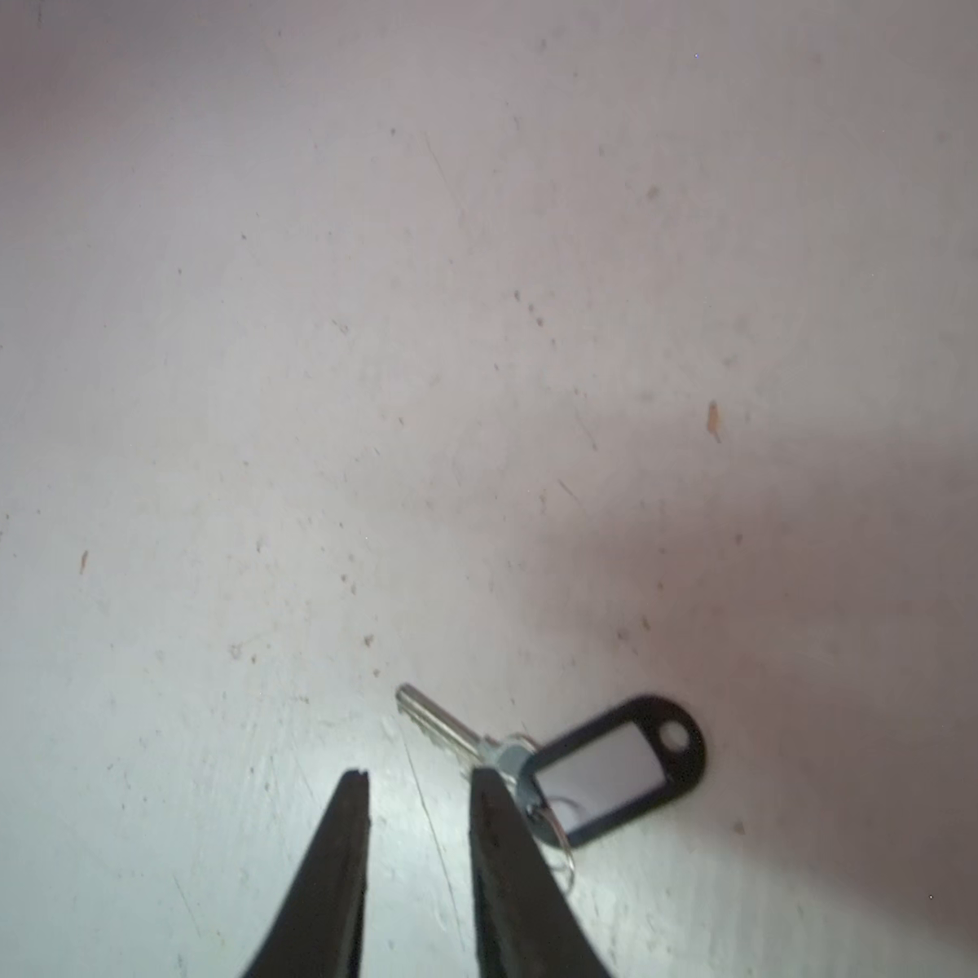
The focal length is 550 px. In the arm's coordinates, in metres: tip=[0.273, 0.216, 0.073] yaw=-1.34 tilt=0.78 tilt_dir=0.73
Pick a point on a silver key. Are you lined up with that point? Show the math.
Silver key: at (445, 735)
Where the gripper would land if it went straight down: (515, 732)
Gap right in the image ~ -0.020 m
Gap up in the image ~ -0.002 m
Image right, in the arm's axes = (cos(yaw), sin(yaw)) = (cos(-1.34), sin(-1.34)) = (0.229, -0.973)
Image up, in the arm's axes = (-sin(yaw), cos(yaw)) = (0.973, 0.229)
Move = gap right * image right + gap up * image up = -0.020 * (0.229, -0.973) + (-0.002) * (0.973, 0.229) = (-0.007, 0.019) m
New position = tip + move = (0.273, 0.216) + (-0.007, 0.019) = (0.266, 0.235) m
Length of the move = sqrt((-0.007)**2 + 0.019**2) = 0.02025 m
Lined up (within 0.02 m)? 0.02025 >= 0.02, so no
